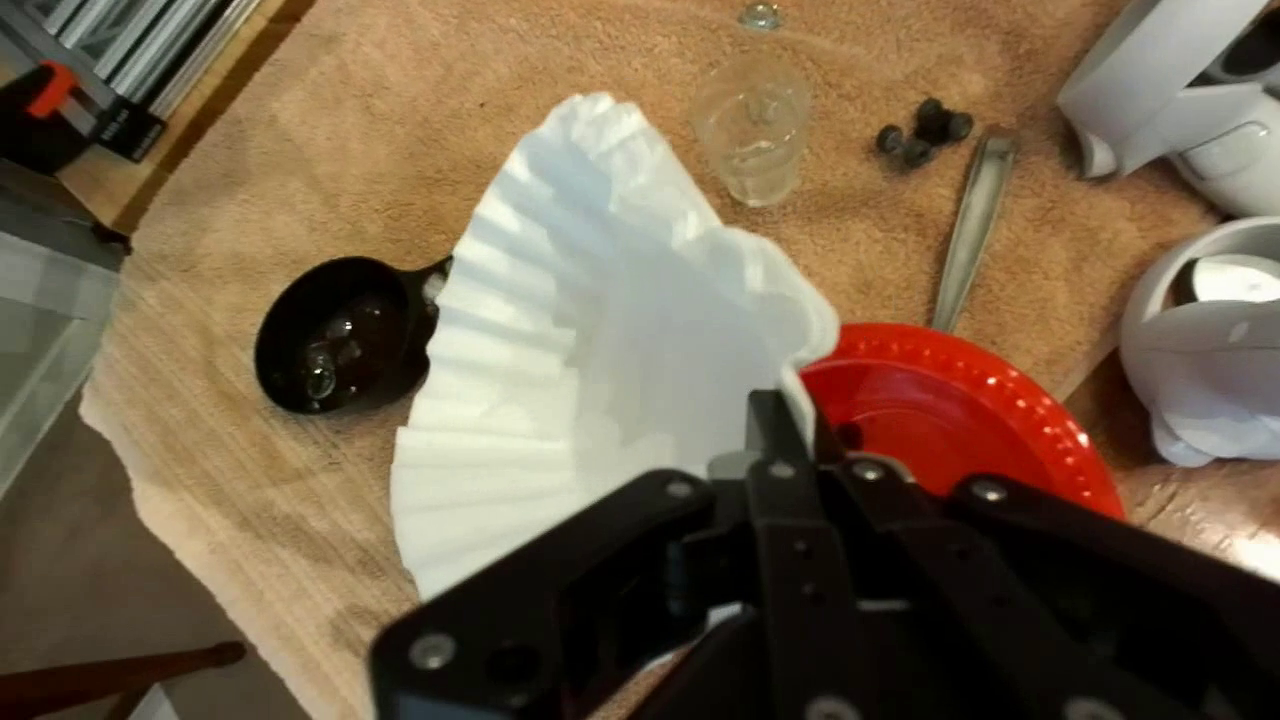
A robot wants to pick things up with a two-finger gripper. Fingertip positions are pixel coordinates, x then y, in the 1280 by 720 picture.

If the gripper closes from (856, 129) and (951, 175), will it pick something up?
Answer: Yes

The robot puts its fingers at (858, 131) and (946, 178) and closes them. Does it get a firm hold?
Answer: Yes

